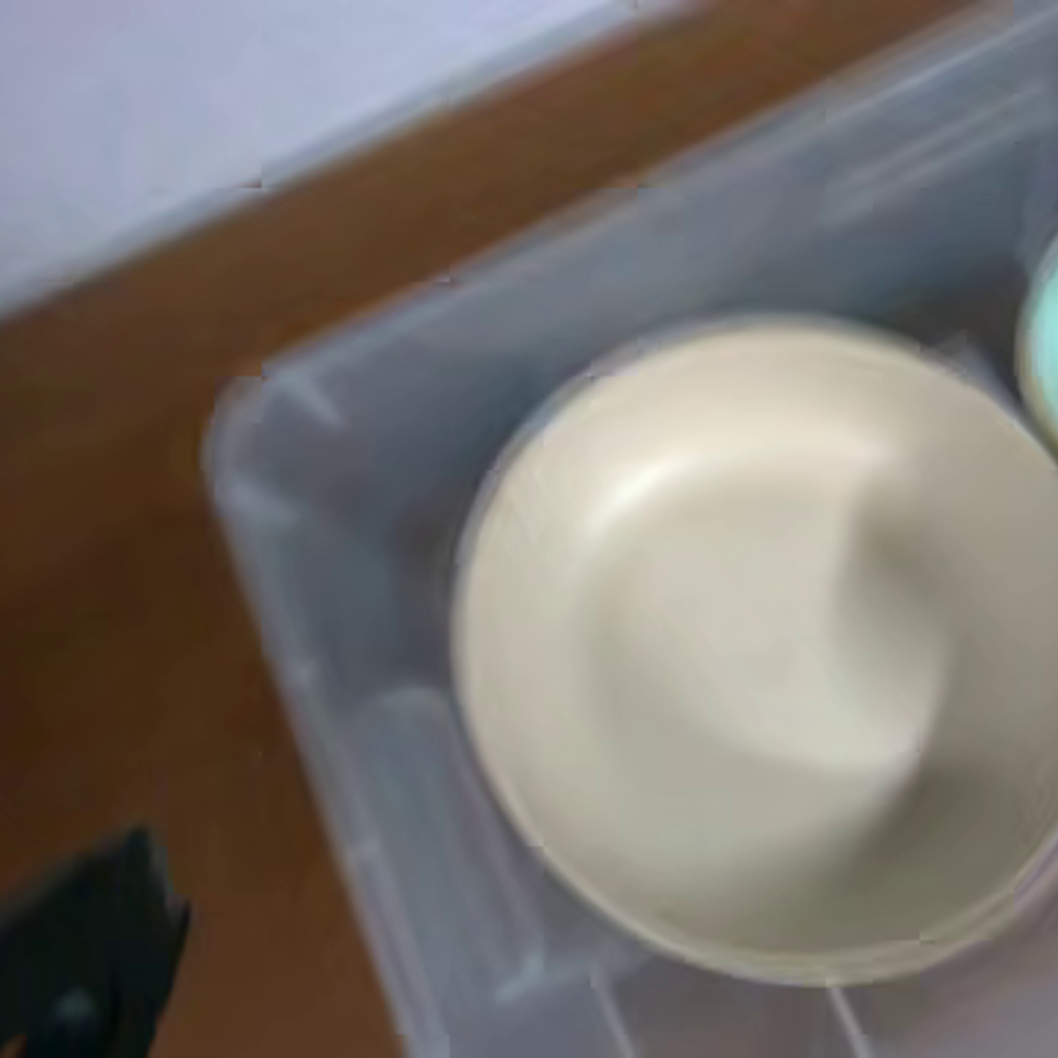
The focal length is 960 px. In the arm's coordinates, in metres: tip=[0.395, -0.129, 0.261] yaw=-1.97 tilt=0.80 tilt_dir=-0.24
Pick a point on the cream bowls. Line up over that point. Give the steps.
Cream bowls: pixel (800, 648)
Spot straight below the gripper: (751, 865)
Error right in the picture: about 0.019 m
Error up in the picture: about 0.073 m
Picture right, in the arm's axes = (cos(yaw), sin(yaw)) = (cos(-1.97), sin(-1.97)) = (-0.389, -0.921)
Picture up, in the arm's axes = (-sin(yaw), cos(yaw)) = (0.921, -0.389)
Move = error right * picture right + error up * picture up = 0.019 * (-0.389, -0.921) + 0.073 * (0.921, -0.389) = (0.060, -0.046) m
Target = tip + move = (0.395, -0.129) + (0.060, -0.046) = (0.455, -0.175) m
Length of the move = sqrt(0.060^2 + (-0.046)^2) = 0.076 m
Lined up to begin with (within 0.02 m)? 0.076 >= 0.02, so no
